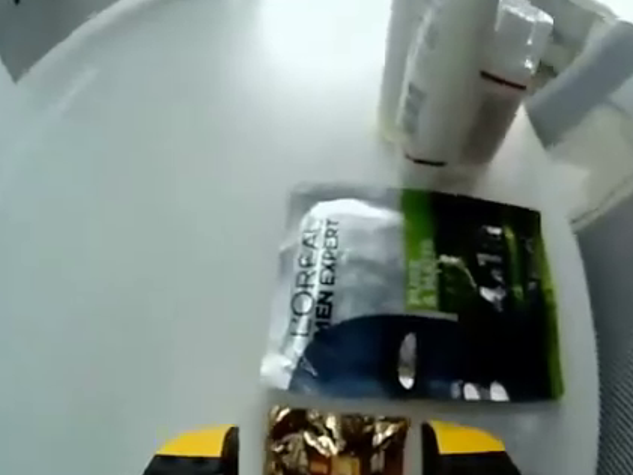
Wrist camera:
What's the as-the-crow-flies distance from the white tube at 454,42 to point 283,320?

Straight line: 142 millimeters.

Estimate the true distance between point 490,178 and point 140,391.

That's roughly 247 millimeters.

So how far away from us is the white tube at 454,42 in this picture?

It's 96 millimeters away.

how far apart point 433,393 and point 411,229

Looks like 85 millimeters.

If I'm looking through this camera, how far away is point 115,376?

It's roughly 136 millimeters from the lens.

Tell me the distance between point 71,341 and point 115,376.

They're about 46 millimeters apart.

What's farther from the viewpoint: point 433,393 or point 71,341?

Point 71,341 is more distant.

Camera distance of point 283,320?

Its depth is about 147 millimeters.

